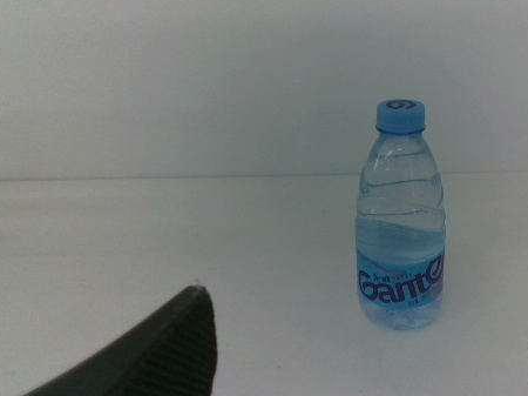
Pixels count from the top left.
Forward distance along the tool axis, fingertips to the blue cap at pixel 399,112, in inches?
Looks like 9.1 in.
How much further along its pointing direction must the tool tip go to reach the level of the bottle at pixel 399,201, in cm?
I'd say 22.8 cm.
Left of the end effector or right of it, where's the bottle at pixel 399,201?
right
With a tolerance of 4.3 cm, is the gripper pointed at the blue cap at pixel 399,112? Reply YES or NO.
YES
